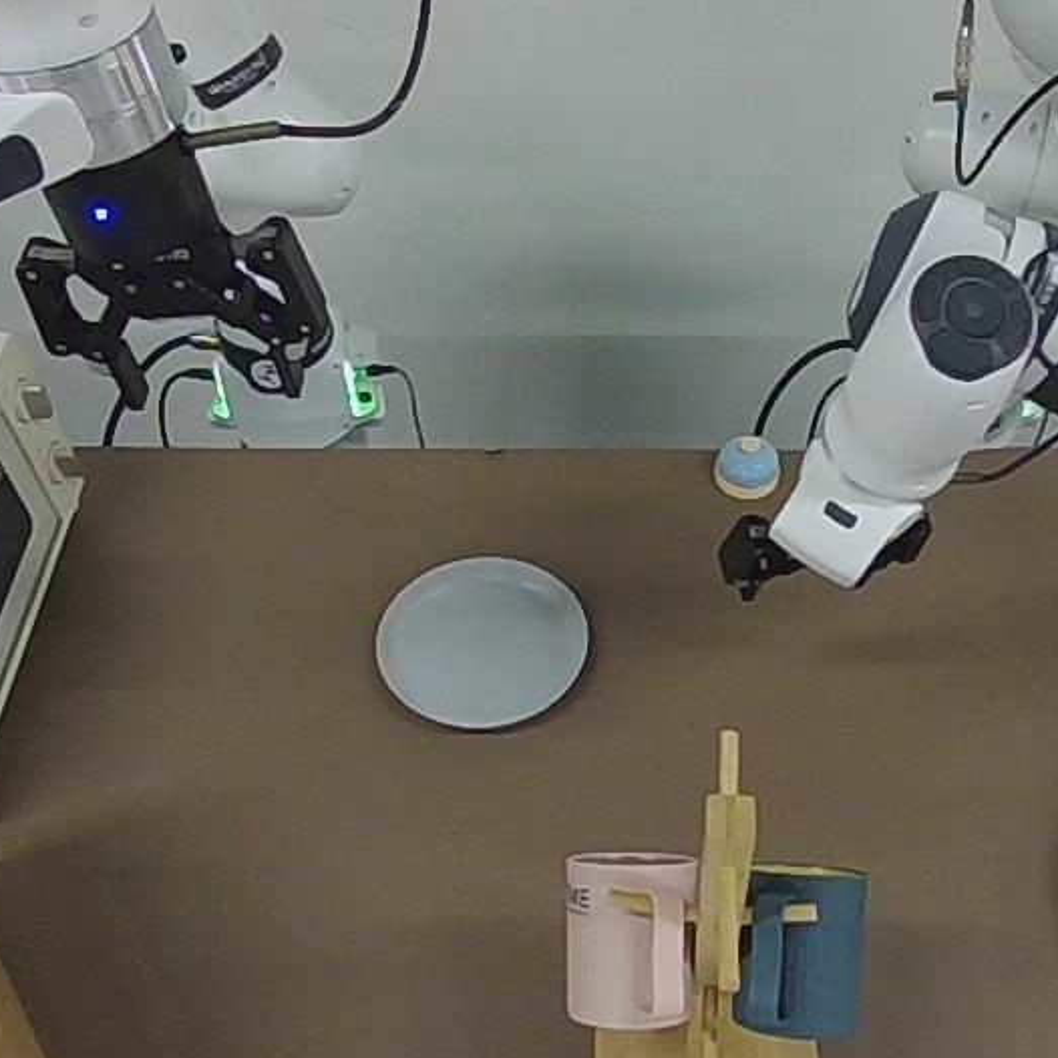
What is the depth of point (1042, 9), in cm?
76.4
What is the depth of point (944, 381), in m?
0.66
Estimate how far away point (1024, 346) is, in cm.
66.0
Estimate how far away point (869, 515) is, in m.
0.77
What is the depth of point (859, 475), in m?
0.75
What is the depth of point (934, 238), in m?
0.71
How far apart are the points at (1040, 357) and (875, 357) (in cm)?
11.6
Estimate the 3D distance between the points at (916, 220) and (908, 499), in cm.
16.4
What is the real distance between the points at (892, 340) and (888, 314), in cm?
1.8
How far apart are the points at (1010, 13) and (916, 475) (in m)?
0.32
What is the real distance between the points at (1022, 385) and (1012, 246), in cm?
8.4
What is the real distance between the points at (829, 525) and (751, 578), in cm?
15.4
